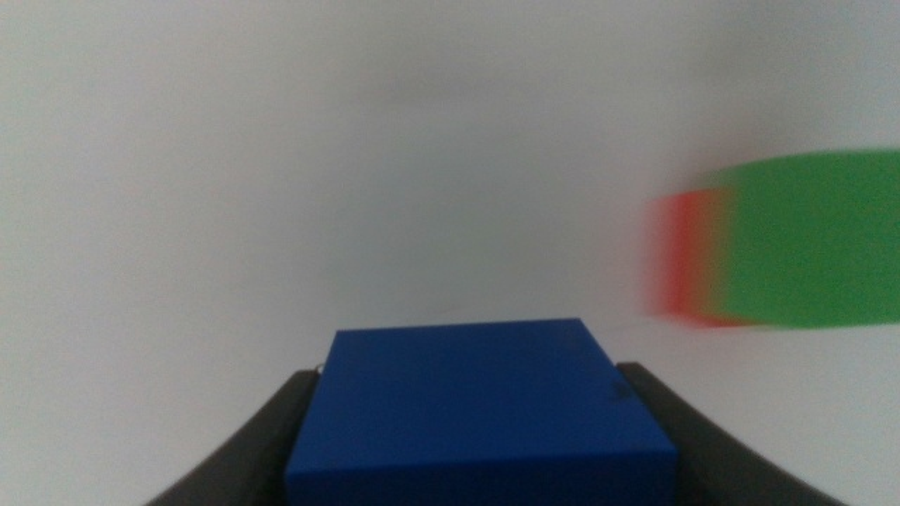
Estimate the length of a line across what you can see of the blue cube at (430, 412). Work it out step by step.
Real size ≈ 5.3 cm
Edges: (306, 413), (647, 411)
Apparent size = √((647 - 306)² + (413 - 411)²) = 341 px
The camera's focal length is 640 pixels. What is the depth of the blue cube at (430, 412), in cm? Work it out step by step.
Depth = focal length × real size / apparent size = 640 × 5.3 / 341 = 9.9 cm
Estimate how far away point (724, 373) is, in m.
0.279
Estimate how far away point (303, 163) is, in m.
0.256
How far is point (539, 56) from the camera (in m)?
0.263
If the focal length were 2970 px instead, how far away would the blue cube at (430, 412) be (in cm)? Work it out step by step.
Depth = focal length × real size / apparent size = 2970 × 5.3 / 341 = 46.2 cm
